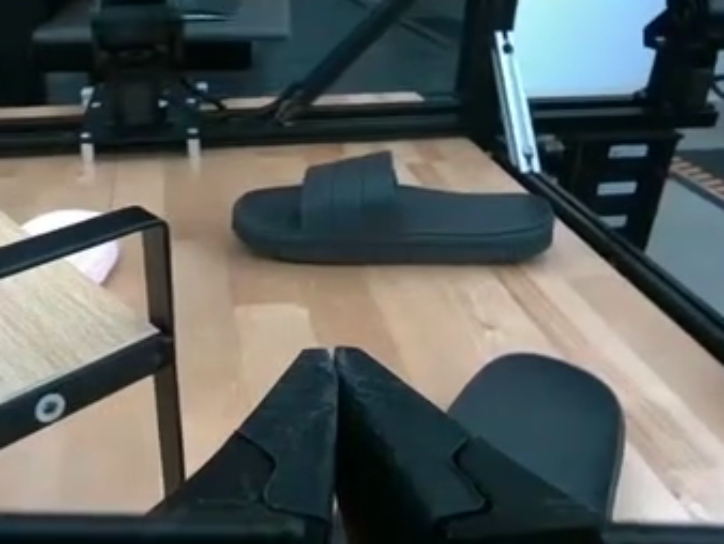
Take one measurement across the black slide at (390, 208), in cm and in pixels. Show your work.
Real size ≈ 23.6 cm
Edge pixels: (234, 208), (549, 208)
Apparent size = 549 − 234 = 315 px
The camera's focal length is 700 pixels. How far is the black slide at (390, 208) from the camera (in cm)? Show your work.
Depth = focal length × real size ÷ apparent size = 700 × 23.6 ÷ 315 = 52.4 cm
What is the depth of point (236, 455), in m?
0.070
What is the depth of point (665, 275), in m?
0.487
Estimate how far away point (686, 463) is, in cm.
33.7
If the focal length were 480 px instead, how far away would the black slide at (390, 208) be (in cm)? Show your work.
Depth = focal length × real size ÷ apparent size = 480 × 23.6 ÷ 315 = 36.0 cm
